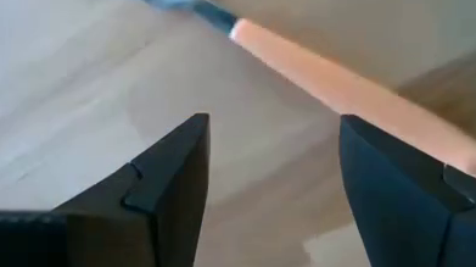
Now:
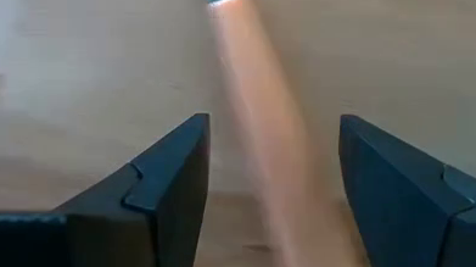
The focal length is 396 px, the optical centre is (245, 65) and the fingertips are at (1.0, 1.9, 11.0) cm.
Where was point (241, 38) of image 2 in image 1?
[263, 43]
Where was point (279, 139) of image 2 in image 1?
[341, 85]
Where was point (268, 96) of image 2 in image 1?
[307, 64]
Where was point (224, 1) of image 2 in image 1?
[236, 30]
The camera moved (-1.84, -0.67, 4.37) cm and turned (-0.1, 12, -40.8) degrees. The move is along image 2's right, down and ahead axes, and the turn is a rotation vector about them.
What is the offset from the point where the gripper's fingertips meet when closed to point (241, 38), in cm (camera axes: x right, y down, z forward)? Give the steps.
Match in image 1: (263, 43)
Lens distortion: small
With the camera's turn undone = (263, 43) rotated by (0.1, -12, 40.8) degrees = (197, 31)
Parallax in x = 197 - 241 = -44 px
Pixels from centre = 197 - 245 = -48 px
Depth = (focal length * move right - pixels from centre * move ahead) / parallax = (396 * (-1.84) - (-48) * 4.37) / (-44) = (-728.64 - (-209.76)) / (-44) = -518.88 / (-44) = 11.8 cm
Right of the camera = (x - centre x) * depth / focal length = (241 - 245) * 11.8 / 396 = -0.1 cm
Down from the camera = (y - centre y) * depth / focal length = (38 - 65) * 11.8 / 396 = -0.8 cm
From the fingertips = (right, down, depth) - fingertips = (-0.1, -0.8, 11.8) - (1.0, 1.9, 11.0) = (-1.1, -2.7, 0.8) cm
Between the fingers? no
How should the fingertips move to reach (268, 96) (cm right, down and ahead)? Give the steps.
Match in image 1: (307, 64)
Lens distortion: small
With the camera's turn undone = (307, 64) rotated by (0.1, -12, 40.8) degrees = (216, 76)
Parallax in x = 216 - 268 = -52 px
Pixels from centre = 216 - 245 = -29 px
Depth = (focal length * move right - pixels from centre * move ahead) / parallax = (396 * (-1.84) - (-29) * 4.37) / (-52) = (-728.64 - (-126.73)) / (-52) = -601.91 / (-52) = 11.6 cm
Right of the camera = (x - centre x) * depth / focal length = (268 - 245) * 11.6 / 396 = 0.7 cm
Down from the camera = (y - centre y) * depth / focal length = (96 - 65) * 11.6 / 396 = 0.9 cm
From the fingertips = (right, down, depth) - fingertips = (0.7, 0.9, 11.6) - (1.0, 1.9, 11.0) = (-0.3, -1.0, 0.6) cm
Between the fingers? maybe
